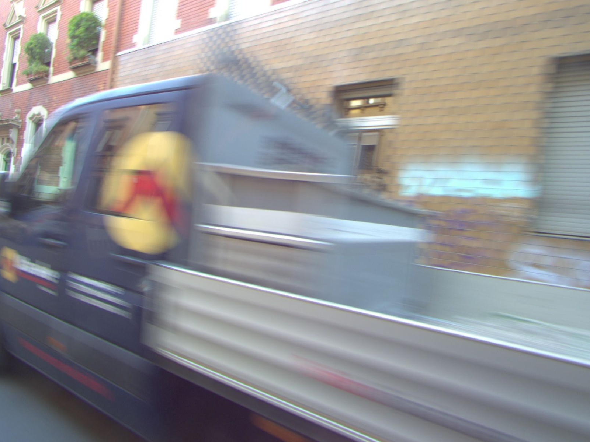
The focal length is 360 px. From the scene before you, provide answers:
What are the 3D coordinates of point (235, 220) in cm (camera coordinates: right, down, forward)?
(-25, 0, 154)

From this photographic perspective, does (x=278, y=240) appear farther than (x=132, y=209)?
No

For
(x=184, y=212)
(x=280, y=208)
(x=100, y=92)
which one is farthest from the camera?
(x=100, y=92)

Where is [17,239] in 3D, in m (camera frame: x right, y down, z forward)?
(-2.05, 0.13, 2.69)

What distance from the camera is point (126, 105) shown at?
85.7 inches

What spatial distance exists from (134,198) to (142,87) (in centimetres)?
66

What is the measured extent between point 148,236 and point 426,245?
6.93 ft

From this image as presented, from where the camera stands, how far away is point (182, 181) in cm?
194

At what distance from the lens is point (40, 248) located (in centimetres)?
247

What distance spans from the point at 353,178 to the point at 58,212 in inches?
89.3

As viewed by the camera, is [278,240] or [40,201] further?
[40,201]

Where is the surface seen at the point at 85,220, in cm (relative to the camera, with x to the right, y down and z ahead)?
(-127, -1, 221)

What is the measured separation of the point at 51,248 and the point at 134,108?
106 centimetres

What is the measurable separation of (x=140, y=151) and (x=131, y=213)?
13.7 inches

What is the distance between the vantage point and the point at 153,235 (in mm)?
1899

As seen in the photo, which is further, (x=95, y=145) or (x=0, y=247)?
(x=0, y=247)

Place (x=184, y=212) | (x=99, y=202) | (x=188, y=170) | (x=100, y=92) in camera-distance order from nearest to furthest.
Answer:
(x=184, y=212) → (x=188, y=170) → (x=99, y=202) → (x=100, y=92)

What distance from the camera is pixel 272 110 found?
2.21 metres

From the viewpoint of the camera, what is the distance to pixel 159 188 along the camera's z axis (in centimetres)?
196

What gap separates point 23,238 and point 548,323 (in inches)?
151

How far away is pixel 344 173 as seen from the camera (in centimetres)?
319

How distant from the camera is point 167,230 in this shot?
1866mm

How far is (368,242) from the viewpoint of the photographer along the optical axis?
1.87m
